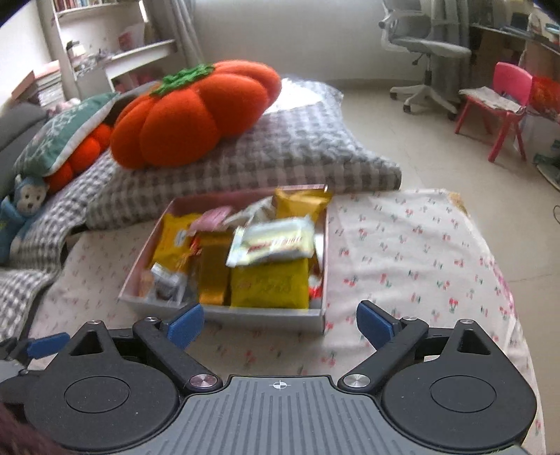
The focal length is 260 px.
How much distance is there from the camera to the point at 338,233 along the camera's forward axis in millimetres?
355

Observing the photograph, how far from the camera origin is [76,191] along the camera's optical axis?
519mm

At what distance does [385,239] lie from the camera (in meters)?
0.335

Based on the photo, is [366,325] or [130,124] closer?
[366,325]

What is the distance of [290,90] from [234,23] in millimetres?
1562

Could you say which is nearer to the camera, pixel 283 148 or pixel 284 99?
pixel 283 148

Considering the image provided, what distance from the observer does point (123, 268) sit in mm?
386

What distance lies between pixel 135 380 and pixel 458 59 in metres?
2.223

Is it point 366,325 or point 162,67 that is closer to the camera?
point 366,325

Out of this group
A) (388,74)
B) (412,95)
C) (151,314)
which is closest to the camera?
(151,314)

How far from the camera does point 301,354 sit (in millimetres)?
250

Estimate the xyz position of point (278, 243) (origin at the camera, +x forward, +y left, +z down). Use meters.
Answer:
(0.262, 0.003, 0.002)

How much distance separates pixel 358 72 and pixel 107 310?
227.8 cm

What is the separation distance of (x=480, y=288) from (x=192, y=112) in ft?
1.577

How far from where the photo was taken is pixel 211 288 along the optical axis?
0.925 feet

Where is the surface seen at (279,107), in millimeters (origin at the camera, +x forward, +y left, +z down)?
(562, 3, -316)

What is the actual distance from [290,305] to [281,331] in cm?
4.9

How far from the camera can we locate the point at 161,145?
14.74 inches

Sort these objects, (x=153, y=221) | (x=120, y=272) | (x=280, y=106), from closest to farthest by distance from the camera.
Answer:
(x=120, y=272) < (x=153, y=221) < (x=280, y=106)

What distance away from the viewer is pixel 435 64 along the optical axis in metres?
1.280

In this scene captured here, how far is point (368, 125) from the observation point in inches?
52.37

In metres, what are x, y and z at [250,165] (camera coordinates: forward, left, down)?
(0.417, 0.051, -0.124)

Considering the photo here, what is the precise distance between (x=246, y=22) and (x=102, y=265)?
204.8 cm
